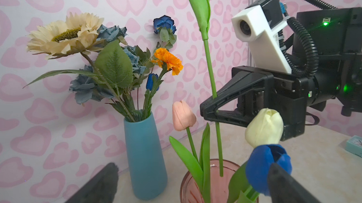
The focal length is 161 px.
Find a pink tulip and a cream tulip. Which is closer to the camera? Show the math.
Pink tulip: at (183, 115), depth ≈ 23.0 cm
Cream tulip: at (264, 129), depth ≈ 14.7 cm
Depths: 14.7 < 23.0
Answer: cream tulip
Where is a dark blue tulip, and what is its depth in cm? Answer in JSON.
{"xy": [263, 164], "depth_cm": 12.8}
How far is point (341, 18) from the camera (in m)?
0.20
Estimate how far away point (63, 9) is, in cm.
40.6
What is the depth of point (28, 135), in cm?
39.9
